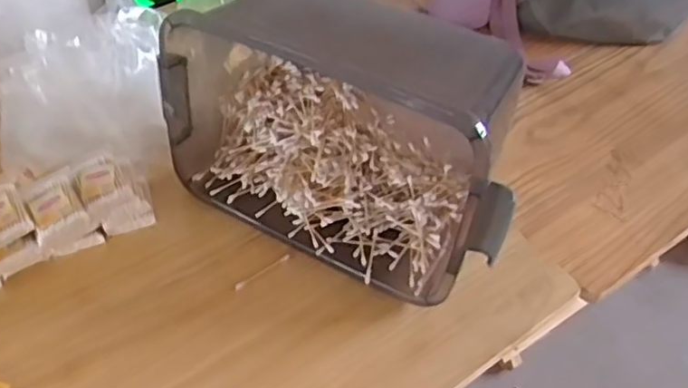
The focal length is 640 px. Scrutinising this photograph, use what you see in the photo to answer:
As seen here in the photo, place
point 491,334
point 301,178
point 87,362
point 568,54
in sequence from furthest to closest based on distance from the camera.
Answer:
point 568,54, point 301,178, point 491,334, point 87,362

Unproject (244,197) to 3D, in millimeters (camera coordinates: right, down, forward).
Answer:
(-124, 4, 791)

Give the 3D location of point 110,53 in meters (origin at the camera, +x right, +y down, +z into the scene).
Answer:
(-0.312, -0.188, 0.834)

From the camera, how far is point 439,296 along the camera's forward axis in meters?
0.69

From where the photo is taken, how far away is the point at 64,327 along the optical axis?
0.66 m

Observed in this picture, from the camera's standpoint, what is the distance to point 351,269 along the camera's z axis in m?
0.72

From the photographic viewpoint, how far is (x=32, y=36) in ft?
2.52

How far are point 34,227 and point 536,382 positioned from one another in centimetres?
93.4

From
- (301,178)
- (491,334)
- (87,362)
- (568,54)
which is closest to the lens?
(87,362)

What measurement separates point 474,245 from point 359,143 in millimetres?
208

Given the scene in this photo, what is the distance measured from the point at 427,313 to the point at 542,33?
2.056ft

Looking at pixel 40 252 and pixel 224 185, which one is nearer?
pixel 40 252

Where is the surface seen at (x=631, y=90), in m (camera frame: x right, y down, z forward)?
(0.456, -0.166, 1.051)

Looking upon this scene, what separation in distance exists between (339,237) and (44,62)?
1.345 ft

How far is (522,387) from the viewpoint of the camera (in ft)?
4.02

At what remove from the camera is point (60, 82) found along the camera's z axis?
0.76 m

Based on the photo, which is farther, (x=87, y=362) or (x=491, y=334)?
(x=491, y=334)

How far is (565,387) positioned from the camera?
1.23 m

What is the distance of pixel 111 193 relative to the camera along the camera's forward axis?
0.70 m

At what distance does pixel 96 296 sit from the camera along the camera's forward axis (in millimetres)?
683

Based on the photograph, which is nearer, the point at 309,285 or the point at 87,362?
the point at 87,362

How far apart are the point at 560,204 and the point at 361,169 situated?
0.26m

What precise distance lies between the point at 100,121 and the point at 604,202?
66.3 cm
